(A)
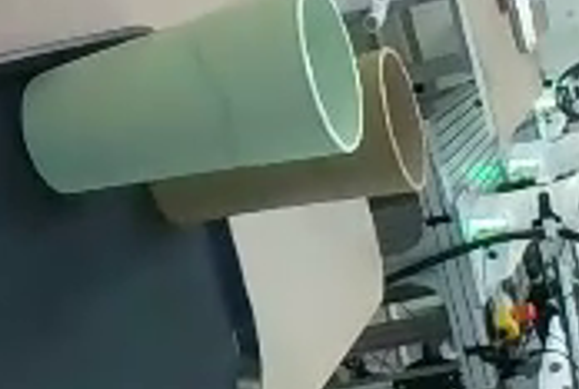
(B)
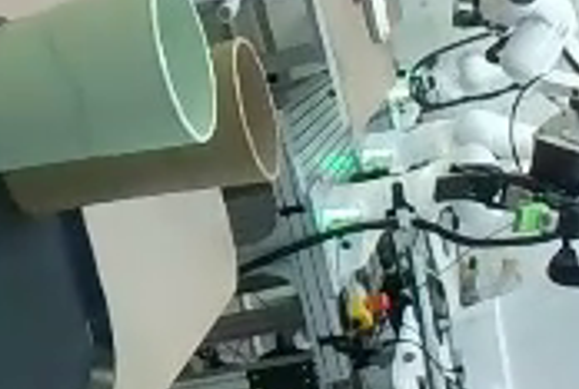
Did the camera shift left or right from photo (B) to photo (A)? Left
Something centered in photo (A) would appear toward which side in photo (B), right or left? Left
